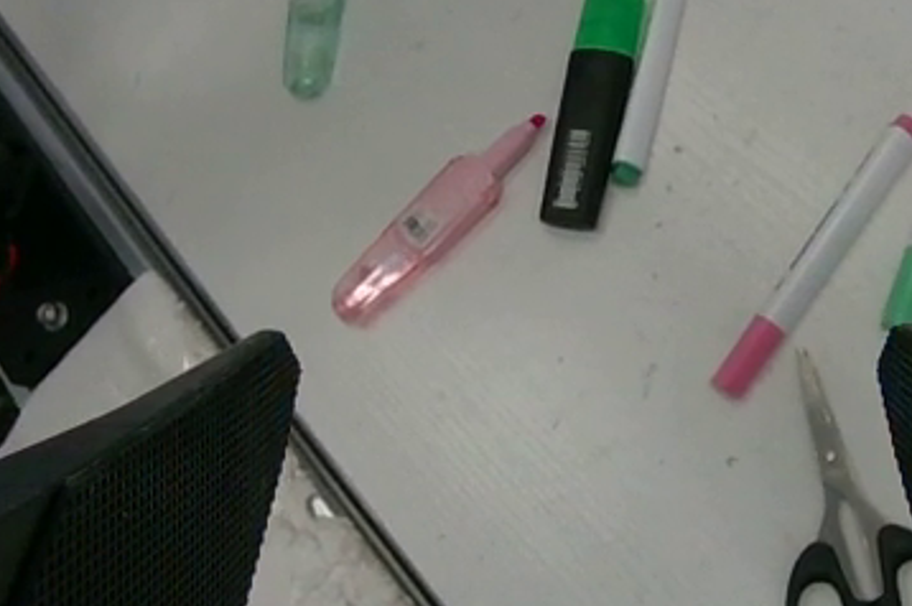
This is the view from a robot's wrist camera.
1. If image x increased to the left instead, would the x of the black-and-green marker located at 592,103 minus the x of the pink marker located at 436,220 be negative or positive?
negative
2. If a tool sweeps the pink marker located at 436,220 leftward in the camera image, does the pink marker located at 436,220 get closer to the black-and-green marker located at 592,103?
no
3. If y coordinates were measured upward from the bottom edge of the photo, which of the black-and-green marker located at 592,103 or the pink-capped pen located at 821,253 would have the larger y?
the black-and-green marker
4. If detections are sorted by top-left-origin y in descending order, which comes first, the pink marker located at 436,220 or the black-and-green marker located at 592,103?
the pink marker
